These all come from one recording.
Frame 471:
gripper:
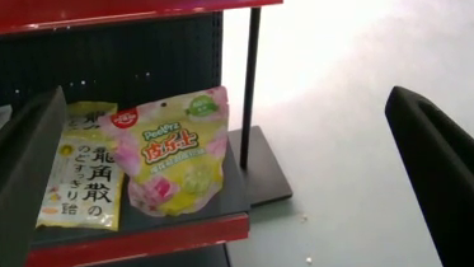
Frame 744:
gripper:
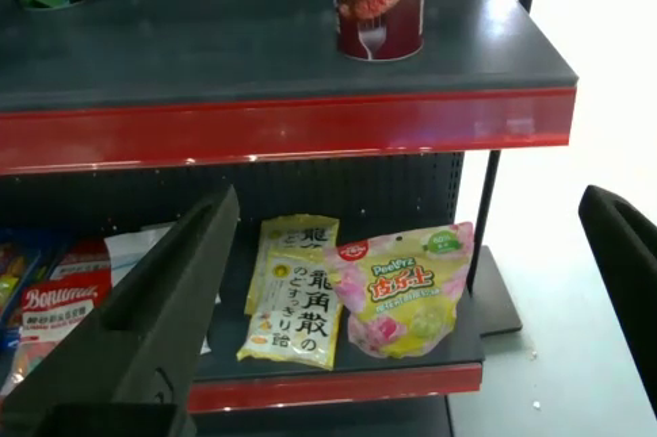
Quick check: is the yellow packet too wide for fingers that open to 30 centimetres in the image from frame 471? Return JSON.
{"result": false}
